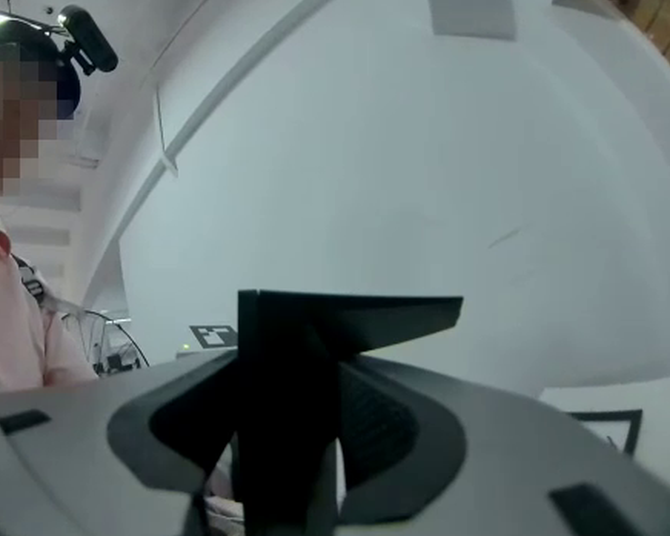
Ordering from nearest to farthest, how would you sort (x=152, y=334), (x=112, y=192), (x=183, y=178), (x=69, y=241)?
(x=183, y=178), (x=152, y=334), (x=112, y=192), (x=69, y=241)

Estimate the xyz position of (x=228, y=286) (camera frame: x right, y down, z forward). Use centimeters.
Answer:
(-40.6, 7.9, 83.1)

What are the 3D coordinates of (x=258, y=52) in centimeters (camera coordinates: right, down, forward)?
(-28.5, -93.1, 71.1)

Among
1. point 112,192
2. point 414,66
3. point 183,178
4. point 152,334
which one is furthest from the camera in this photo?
point 112,192

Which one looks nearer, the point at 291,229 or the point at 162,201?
the point at 291,229

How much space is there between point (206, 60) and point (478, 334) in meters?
1.593

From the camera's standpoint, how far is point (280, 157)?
0.716 meters

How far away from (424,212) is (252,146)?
65.1cm

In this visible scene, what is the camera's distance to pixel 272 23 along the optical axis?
0.629 meters

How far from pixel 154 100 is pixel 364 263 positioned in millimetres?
1707

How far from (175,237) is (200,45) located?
3.828ft

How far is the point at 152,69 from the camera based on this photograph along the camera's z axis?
1.030m

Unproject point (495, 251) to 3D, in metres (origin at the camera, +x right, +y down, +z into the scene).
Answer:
(0.373, -0.029, 0.508)

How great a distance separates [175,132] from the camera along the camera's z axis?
0.891 meters

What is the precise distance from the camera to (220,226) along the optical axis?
840 mm

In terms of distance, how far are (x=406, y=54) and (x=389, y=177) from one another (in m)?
0.404

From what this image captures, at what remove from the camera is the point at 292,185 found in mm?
702

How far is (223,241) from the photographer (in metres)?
0.832

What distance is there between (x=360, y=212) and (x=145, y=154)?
1.443m

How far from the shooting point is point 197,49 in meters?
0.830

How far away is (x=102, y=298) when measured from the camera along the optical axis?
2.147m

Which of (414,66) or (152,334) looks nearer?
(414,66)

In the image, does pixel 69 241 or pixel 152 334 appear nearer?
pixel 152 334
